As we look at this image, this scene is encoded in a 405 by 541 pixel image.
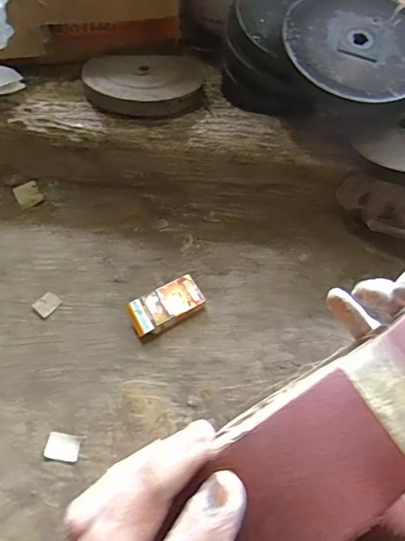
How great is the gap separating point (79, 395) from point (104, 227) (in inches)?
10.51

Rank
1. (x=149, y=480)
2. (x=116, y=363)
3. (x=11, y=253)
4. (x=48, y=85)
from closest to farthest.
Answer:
(x=149, y=480)
(x=116, y=363)
(x=11, y=253)
(x=48, y=85)

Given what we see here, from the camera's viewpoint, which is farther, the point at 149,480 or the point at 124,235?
the point at 124,235

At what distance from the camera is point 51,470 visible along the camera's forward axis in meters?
0.578

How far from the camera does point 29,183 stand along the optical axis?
0.768m

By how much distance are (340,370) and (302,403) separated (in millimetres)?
19

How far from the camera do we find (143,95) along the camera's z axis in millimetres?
694

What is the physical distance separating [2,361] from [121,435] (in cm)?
19.6

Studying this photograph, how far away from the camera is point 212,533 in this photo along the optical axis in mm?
132

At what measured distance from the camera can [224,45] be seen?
2.363ft

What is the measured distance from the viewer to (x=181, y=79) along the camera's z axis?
73.9cm

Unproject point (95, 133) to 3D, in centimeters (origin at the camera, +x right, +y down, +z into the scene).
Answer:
(-17.5, -22.3, 70.7)

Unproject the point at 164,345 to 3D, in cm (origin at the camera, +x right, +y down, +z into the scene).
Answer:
(-5.4, 10.5, 64.7)

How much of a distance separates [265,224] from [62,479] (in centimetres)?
46.7

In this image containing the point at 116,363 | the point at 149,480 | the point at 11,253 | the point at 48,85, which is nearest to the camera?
the point at 149,480

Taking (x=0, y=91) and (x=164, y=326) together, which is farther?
(x=0, y=91)

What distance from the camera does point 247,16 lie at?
69.6 cm

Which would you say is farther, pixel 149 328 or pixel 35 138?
pixel 35 138

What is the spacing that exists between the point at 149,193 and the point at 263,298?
0.263 meters

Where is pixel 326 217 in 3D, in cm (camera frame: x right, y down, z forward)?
(20.4, -8.8, 73.8)

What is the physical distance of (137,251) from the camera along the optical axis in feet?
2.360

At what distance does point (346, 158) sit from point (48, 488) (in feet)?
2.011

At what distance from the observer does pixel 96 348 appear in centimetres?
64.7
